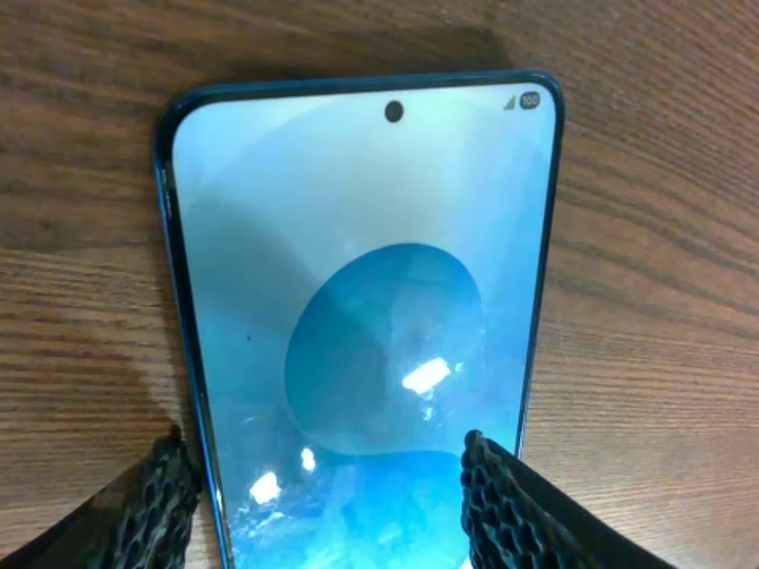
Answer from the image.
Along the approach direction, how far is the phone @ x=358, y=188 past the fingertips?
Roughly 0.6 in.
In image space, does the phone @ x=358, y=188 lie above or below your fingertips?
Above.
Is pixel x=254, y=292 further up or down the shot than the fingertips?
Up.
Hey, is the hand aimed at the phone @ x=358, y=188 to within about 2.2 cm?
No.
